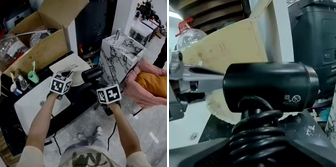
**Question:** Need the farther of the spot at (x=186, y=66) and the black plastic hair dryer at pixel (x=271, y=84) from the camera.
**Answer:** The spot at (x=186, y=66).

**Question:** distance from camera to the spot at (x=220, y=148)?
**Answer:** 8.1 centimetres.

**Question:** depth from camera for the spot at (x=239, y=44)
**Answer:** 42.7 centimetres.

**Question:** Seen from the camera, which is farther off, the spot at (x=182, y=54) or the spot at (x=321, y=51)?
**Answer:** The spot at (x=321, y=51).

**Question:** The spot at (x=231, y=121) — depth?
**Answer:** 23.6 centimetres.

**Question:** I want to know how far the spot at (x=326, y=80) is from the camera.
**Answer:** 77.8 centimetres.

**Question:** Quick check: how far is the spot at (x=186, y=66) from the black plastic hair dryer at pixel (x=271, y=84)?
**Answer:** 19.3 centimetres.

